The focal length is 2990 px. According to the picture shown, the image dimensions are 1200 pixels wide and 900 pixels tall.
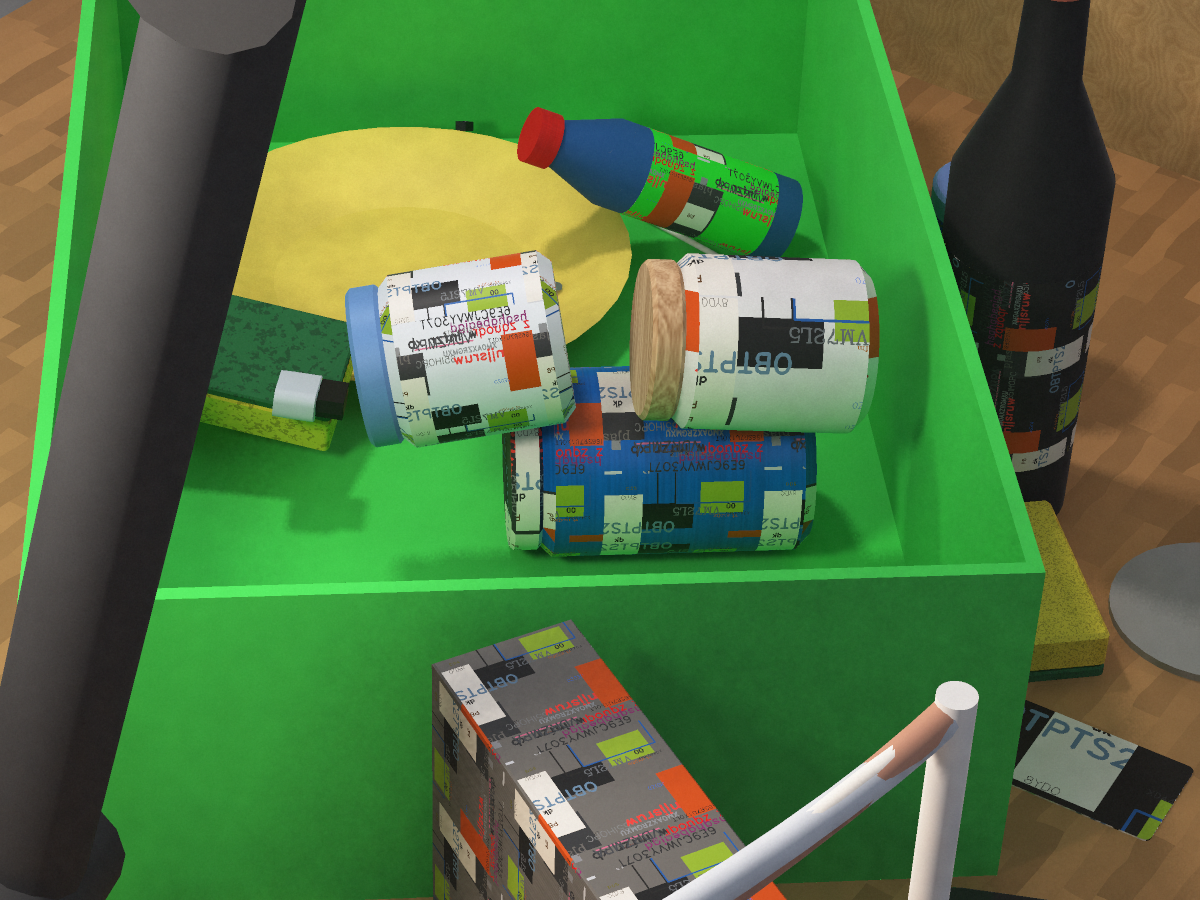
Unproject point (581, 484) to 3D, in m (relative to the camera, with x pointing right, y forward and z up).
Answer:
(-0.009, 1.378, -0.016)

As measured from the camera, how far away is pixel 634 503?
1383 mm

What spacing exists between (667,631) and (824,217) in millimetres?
523

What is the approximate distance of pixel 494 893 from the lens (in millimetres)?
1138

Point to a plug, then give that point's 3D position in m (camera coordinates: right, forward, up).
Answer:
(309, 397), at (-0.138, 1.419, 0.025)

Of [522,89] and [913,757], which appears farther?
[522,89]

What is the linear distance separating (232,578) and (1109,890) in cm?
43.4

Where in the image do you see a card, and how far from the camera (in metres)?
(1096, 772), 1.332 metres

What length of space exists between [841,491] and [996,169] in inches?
8.12

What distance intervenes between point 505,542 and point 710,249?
0.273 meters

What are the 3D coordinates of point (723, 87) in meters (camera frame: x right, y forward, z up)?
(0.071, 1.721, 0.209)

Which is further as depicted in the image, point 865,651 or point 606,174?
point 606,174

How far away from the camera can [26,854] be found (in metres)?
1.058

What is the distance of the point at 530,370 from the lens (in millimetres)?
1321

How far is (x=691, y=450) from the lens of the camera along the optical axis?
4.530 ft

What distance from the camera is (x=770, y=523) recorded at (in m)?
1.396

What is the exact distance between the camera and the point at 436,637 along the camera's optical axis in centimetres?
117.1

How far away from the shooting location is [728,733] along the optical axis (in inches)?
47.89

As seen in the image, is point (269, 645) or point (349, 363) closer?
point (269, 645)
